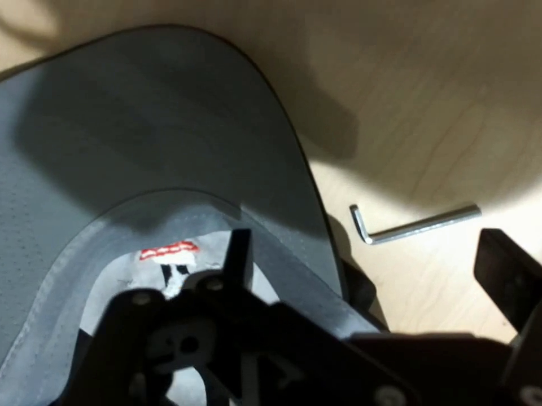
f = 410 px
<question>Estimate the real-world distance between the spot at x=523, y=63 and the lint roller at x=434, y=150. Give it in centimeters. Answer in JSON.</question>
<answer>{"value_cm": null}</answer>
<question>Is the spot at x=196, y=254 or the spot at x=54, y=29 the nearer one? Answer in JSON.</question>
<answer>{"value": "spot at x=54, y=29"}</answer>
